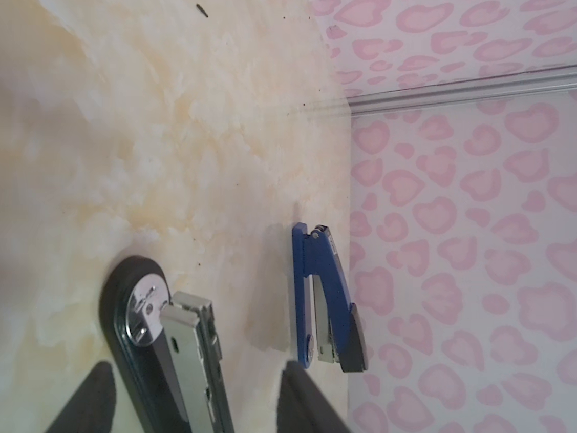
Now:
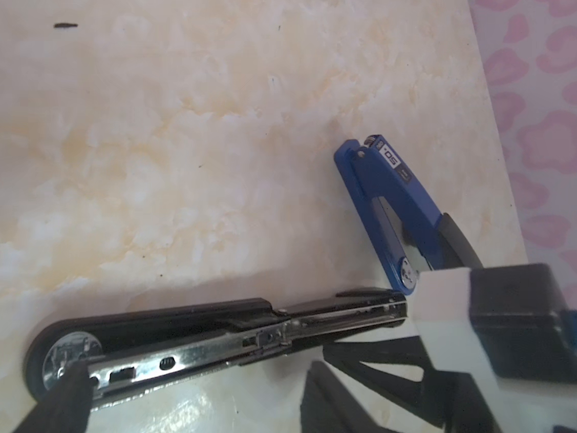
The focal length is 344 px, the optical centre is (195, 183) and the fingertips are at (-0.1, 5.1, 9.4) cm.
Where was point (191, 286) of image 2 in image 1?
[212, 286]
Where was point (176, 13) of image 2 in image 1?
[251, 58]
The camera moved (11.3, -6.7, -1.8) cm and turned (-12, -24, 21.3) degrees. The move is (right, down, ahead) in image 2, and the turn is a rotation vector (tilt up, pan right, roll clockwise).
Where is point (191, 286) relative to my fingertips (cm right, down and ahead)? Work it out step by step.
Match in image 1: (212, 286)
Lens distortion: small
Without the rotation = (212, 286) rotated by (12, 24, -21.3) degrees = (390, 177)
Disparity in x = 390 - 191 = 199 px
Pixels from centre = 390 - 195 = 195 px
Depth = (focal length × move right - pixels from centre × move ahead) / disparity = (344 × 11.3 - 195 × (-1.8)) / 199 = (3887.2 - (-351)) / 199 = 4238.2 / 199 = 21.3 cm
Right of the camera ≈ -0.2 cm
Down from the camera ≈ 6.0 cm
From the fingertips = (right, down, depth) - fingertips = (-0.2, 6.0, 21.3) - (-0.1, 5.1, 9.4) = (-0.1, 0.9, 11.9) cm
Between the fingers? no
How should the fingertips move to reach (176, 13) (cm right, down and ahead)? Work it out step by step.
Match in image 1: (251, 58)
Lens distortion: small
Without the rotation = (251, 58) rotated by (12, 24, -21.3) degrees = (350, -106)
Disparity in x = 350 - 176 = 174 px
Pixels from centre = 350 - 195 = 155 px
Depth = (focal length × move right - pixels from centre × move ahead) / disparity = (344 × 11.3 - 155 × (-1.8)) / 174 = (3887.2 - (-279)) / 174 = 4166.2 / 174 = 23.9 cm
Right of the camera ≈ -1.3 cm
Down from the camera ≈ -11.1 cm
From the fingertips = (right, down, depth) - fingertips = (-1.3, -11.1, 23.9) - (-0.1, 5.1, 9.4) = (-1.2, -16.2, 14.5) cm
Between the fingers? no
